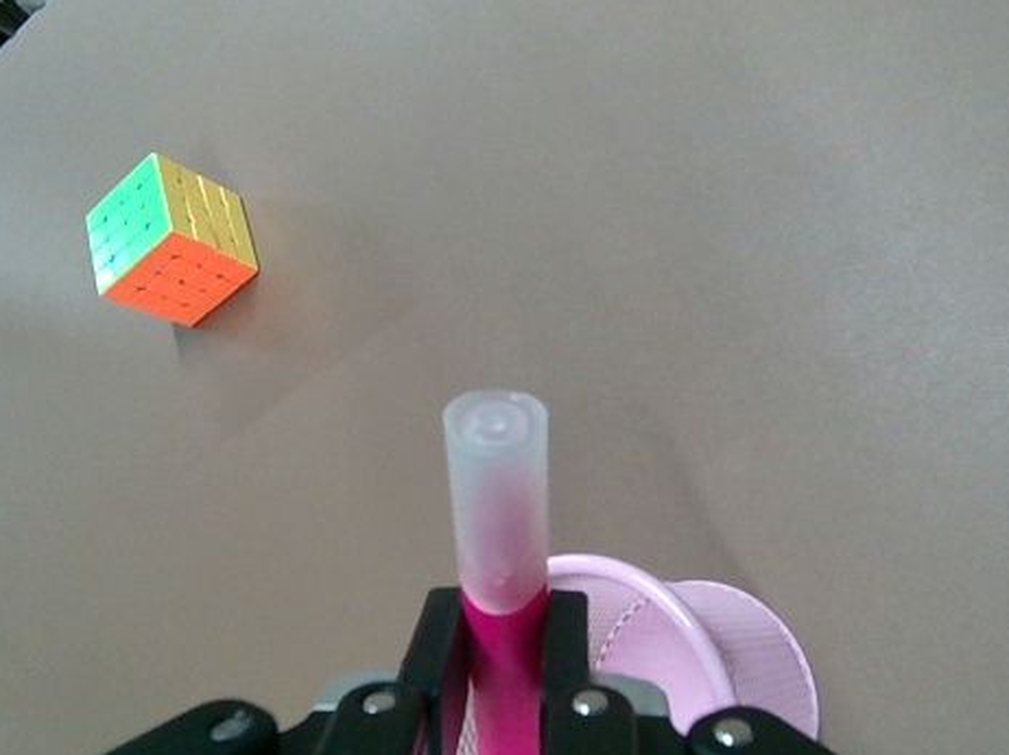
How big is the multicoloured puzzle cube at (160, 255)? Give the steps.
Real span ≈ 8.6 cm
Opposite edges: (114, 302), (225, 191)
Apparent span = √((225 - 114)² + (302 - 191)²) = 157 px
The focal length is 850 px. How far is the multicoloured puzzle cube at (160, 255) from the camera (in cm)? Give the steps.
Depth = focal length × real span / apparent span = 850 × 8.6 / 157 = 46.6 cm
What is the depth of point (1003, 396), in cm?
27.4
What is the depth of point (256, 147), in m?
0.50
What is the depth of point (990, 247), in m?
0.29
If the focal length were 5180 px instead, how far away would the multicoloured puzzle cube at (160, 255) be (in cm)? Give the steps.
Depth = focal length × real span / apparent span = 5180 × 8.6 / 157 = 283.7 cm
